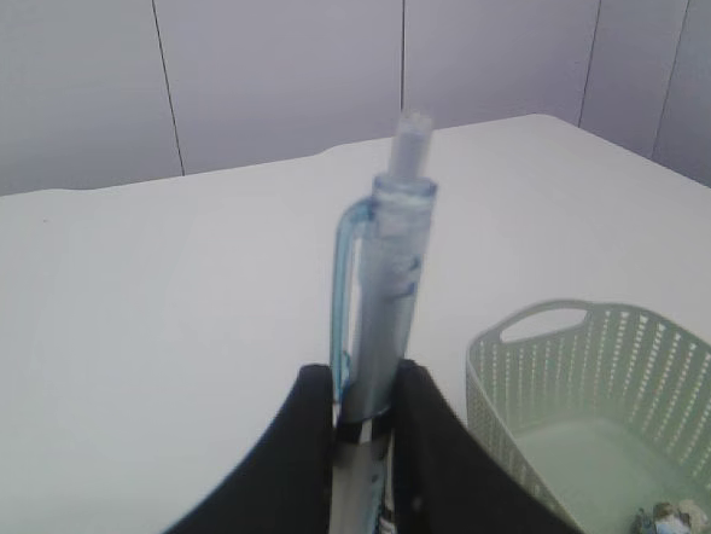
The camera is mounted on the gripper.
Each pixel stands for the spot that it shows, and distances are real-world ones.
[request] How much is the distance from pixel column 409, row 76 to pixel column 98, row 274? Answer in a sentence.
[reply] The actual distance between pixel column 409, row 76 and pixel column 98, row 274 is close to 63.0 centimetres.
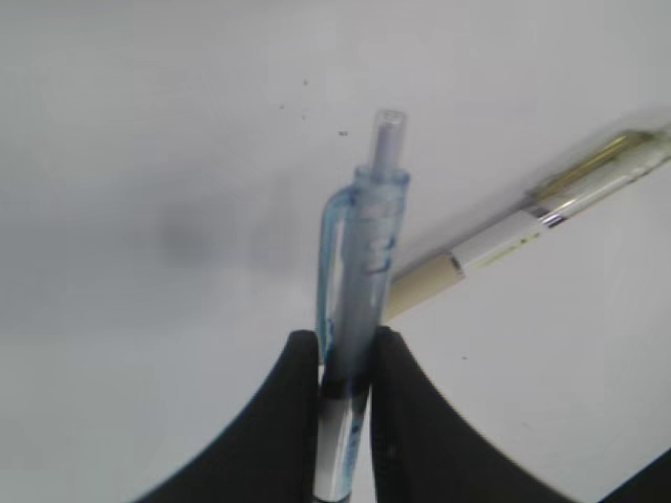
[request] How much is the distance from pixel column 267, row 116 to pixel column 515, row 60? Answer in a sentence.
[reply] The actual distance between pixel column 267, row 116 and pixel column 515, row 60 is close to 7.9 centimetres.
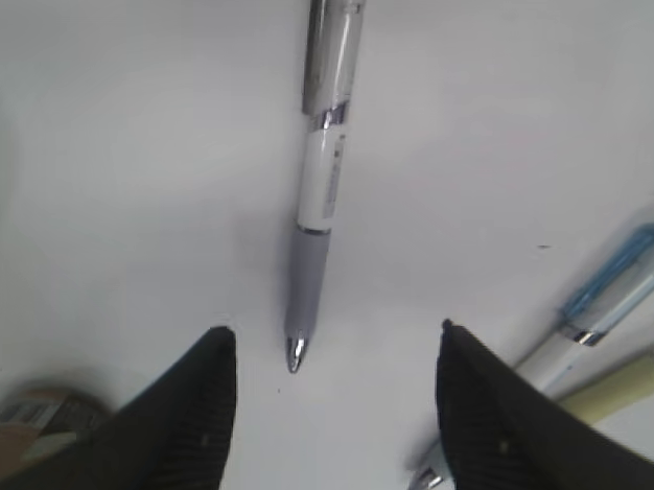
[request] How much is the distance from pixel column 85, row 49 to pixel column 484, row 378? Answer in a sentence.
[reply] The actual distance between pixel column 85, row 49 and pixel column 484, row 378 is close to 14.2 centimetres.
